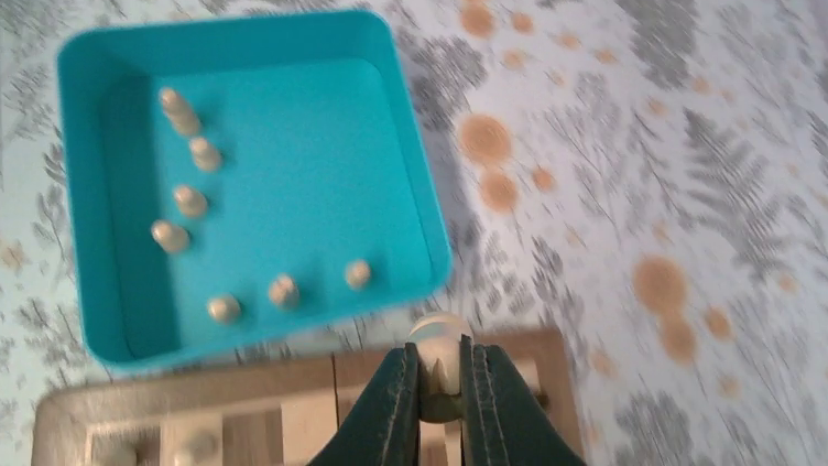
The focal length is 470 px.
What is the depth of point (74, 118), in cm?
25.4
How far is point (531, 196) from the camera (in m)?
0.352
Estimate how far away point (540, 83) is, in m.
0.382
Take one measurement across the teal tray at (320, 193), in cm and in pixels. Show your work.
Real size ≈ 18.8 cm
Opposite edges: (69, 204), (428, 168)
Size in pixels = √((428 - 69)² + (204 - 168)²) = 361 px
